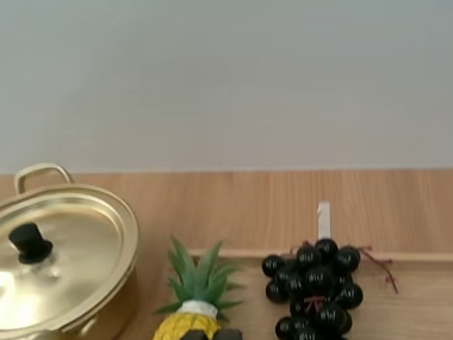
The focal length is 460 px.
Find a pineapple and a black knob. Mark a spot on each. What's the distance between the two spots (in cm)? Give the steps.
Pineapple: pixel (202, 285), depth ≈ 36.3 cm
Black knob: pixel (26, 238), depth ≈ 35.7 cm
Gap in the image plane ≈ 14.1 cm
Depth gap = 36.3 - 35.7 = 0.6 cm
Distance = √(gap in the image plane² + depth gap²) = √(14.1² + 0.6²) = 14.1 cm
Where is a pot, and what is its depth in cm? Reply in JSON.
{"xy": [35, 284], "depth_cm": 35.5}
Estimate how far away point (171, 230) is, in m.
0.493
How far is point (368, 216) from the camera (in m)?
0.479
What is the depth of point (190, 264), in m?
0.374
